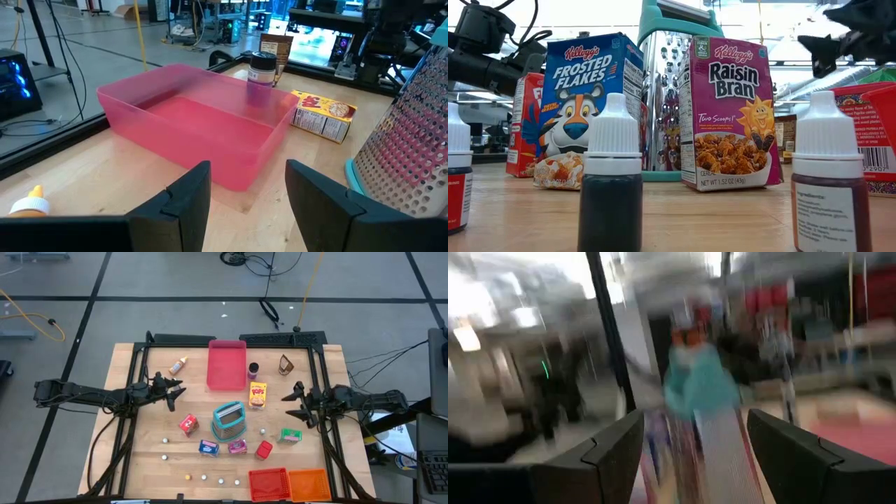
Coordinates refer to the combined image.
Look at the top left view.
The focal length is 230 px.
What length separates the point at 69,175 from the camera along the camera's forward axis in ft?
0.876

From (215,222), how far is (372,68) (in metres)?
0.585

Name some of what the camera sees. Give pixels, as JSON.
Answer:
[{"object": "pink tray", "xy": [196, 129]}]

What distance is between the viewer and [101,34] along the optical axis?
14.881 feet

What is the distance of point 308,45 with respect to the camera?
13.592 feet

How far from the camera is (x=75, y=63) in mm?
3012

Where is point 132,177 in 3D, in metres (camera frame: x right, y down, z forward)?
(-0.113, 0.059, 0.272)

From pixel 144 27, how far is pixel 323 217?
238.74 inches

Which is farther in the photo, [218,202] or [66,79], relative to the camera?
[66,79]

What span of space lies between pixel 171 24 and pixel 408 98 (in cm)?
544.3

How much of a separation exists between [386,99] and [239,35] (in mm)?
4778

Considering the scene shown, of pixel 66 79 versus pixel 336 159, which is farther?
pixel 66 79

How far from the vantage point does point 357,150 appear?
1.180 feet

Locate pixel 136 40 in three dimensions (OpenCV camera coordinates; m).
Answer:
(-1.743, -1.710, 4.366)

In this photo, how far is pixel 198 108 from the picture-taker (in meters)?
0.437

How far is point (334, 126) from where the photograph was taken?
36.0 cm

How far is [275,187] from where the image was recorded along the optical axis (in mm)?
277

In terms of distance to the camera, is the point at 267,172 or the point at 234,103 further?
the point at 234,103
